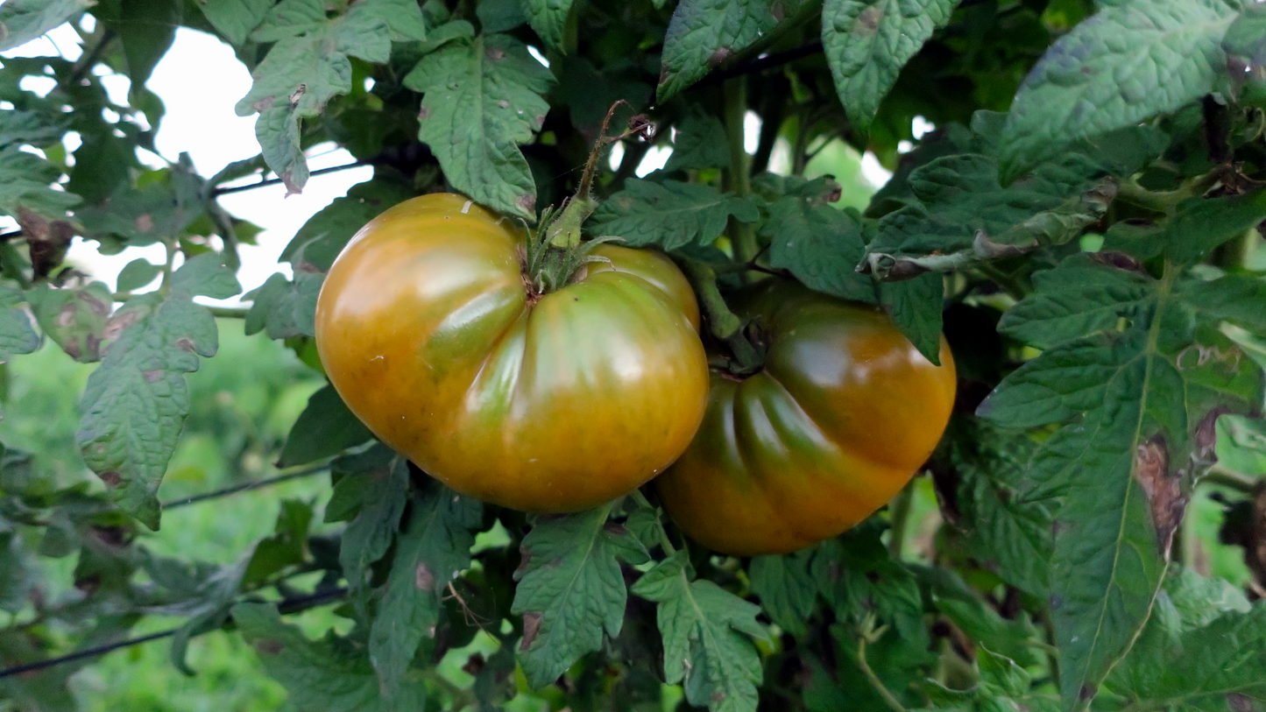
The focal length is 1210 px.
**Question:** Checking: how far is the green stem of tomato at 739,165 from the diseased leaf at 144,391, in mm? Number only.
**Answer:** 190

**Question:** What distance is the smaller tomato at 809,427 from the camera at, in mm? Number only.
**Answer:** 338

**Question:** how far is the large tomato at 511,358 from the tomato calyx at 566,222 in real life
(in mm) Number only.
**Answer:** 41

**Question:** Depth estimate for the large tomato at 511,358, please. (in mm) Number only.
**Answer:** 292

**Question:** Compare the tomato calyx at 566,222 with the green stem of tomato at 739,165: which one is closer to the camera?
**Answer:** tomato calyx

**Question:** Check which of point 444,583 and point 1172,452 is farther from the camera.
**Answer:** point 444,583

